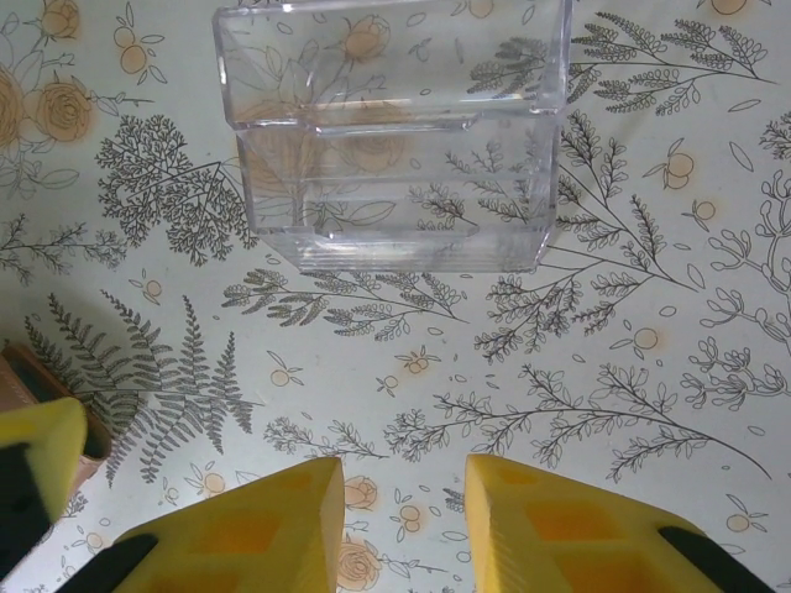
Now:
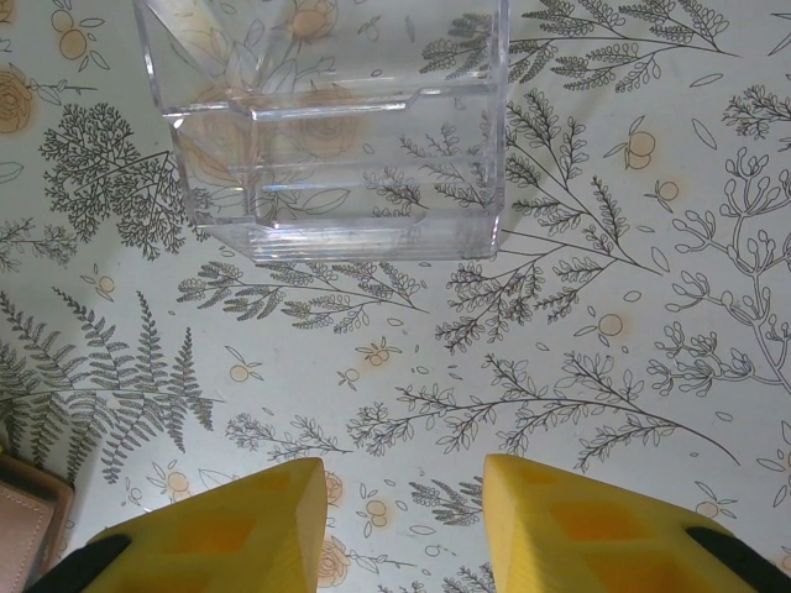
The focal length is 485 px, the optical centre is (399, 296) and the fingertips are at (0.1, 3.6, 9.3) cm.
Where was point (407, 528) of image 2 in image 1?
[439, 533]
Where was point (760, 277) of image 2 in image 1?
out of view
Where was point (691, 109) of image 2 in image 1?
[729, 132]
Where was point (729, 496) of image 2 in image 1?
[760, 509]
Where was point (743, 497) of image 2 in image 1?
[774, 510]
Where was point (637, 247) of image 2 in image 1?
[673, 264]
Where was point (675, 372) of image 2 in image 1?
[708, 386]
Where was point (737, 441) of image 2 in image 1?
[769, 455]
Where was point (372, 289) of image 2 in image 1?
[414, 299]
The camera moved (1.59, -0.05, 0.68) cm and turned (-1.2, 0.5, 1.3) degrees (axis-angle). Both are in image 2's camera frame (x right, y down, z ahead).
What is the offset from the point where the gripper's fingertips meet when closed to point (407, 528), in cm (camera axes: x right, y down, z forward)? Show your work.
Same point in image 1: (439, 533)
Lens distortion: small
Without the rotation = (439, 533) rotated by (1.2, -0.5, -1.3) degrees = (440, 519)
Shift in x = 440 − 407 = 33 px
Pixels from centre = 440 − 399 = 41 px
Depth = (focal length × move right − pixels from centre × move ahead) / shift = (485 × 1.59 − 41 × 0.68) / 33 = (771.15 − 27.88) / 33 = 743.27 / 33 = 22.5 cm
Right of the camera = (x − centre x) × depth / focal length = (407 − 399) × 22.5 / 485 = 0.4 cm
Down from the camera = (y − centre y) × depth / focal length = (528 − 296) × 22.5 / 485 = 10.8 cm
From the fingertips = (right, down, depth) − fingertips = (0.4, 10.8, 22.5) − (0.1, 3.6, 9.3) = (0.3, 7.2, 13.2) cm
Would the fingertips close on that exact spot? no
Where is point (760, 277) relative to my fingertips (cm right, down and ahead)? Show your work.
Same point in image 1: out of view, so can't triangulate
Depth by eye ≈ 18.1 cm
Right of the camera ≈ 13.7 cm
Down from the camera ≈ -0.7 cm
From the fingertips = (right, down, depth) − fingertips = (13.7, -0.7, 18.1) − (0.1, 3.6, 9.3) = (13.6, -4.3, 8.8) cm
Would the fingertips close on that exact spot? no
